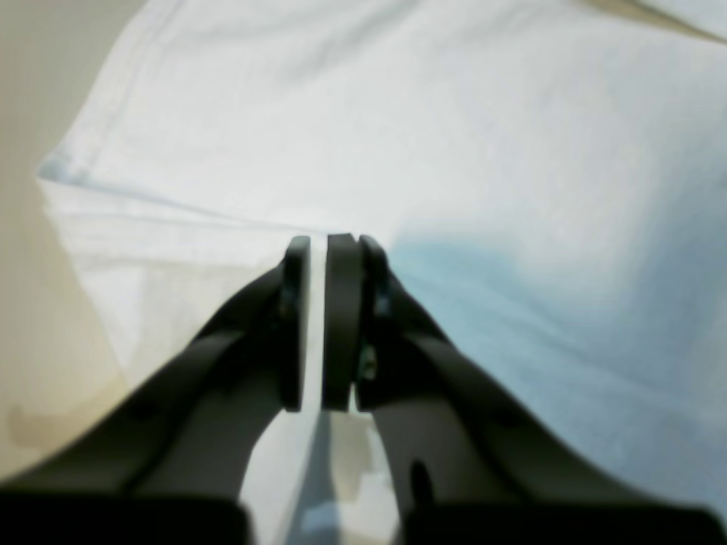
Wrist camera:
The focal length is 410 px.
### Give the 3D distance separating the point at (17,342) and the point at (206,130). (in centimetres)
Approx. 12.9 cm.

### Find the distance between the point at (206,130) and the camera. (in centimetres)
Approx. 17.8 cm.

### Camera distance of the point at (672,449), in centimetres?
Approx. 15.1 cm.

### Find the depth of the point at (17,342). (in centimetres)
Approx. 17.4 cm.

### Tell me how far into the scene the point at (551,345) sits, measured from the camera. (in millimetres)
Approx. 158 mm.

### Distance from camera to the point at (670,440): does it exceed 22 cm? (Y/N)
N.

